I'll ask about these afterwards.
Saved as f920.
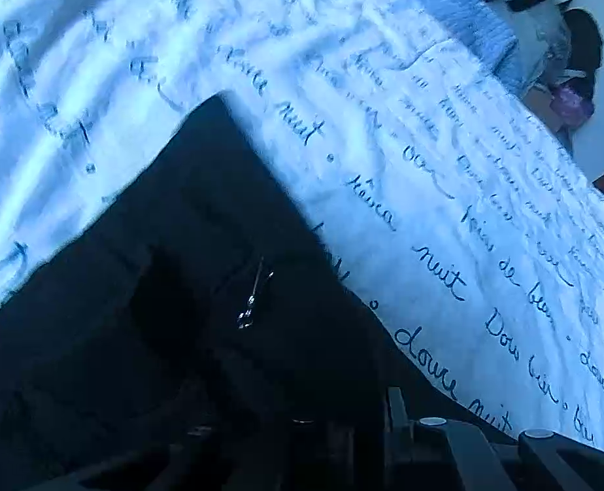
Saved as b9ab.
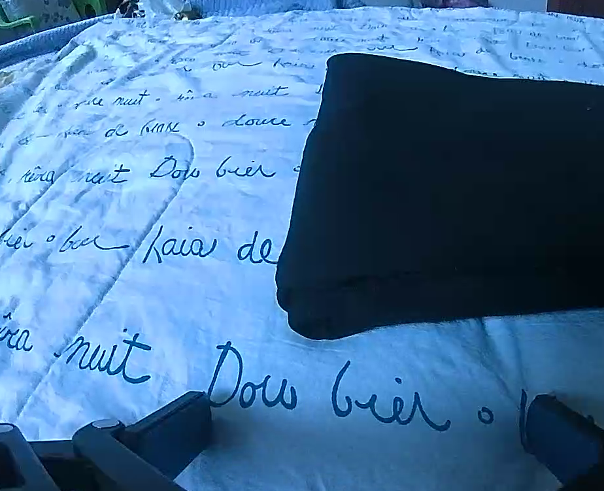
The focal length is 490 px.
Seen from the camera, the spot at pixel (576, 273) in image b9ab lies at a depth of 15.7 centimeters.
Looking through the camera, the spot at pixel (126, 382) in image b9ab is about 17.0 centimeters away.
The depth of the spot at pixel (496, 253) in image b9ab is 17.0 centimeters.
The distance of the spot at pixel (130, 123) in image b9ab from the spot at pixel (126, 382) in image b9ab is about 26.2 centimeters.
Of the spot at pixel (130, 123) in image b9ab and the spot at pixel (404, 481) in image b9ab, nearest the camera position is the spot at pixel (404, 481) in image b9ab.
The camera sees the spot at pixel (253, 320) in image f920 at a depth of 20.1 centimeters.
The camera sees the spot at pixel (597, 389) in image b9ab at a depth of 13.6 centimeters.
